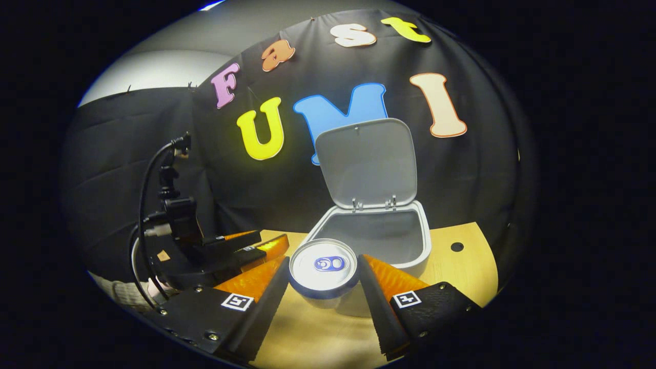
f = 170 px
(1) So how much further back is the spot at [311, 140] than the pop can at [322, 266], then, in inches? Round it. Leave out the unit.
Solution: 23
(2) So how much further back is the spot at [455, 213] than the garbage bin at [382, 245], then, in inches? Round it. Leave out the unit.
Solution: 7
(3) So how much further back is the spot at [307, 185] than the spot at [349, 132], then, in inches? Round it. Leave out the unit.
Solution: 18
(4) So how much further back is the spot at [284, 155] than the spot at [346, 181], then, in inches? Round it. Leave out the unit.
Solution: 15
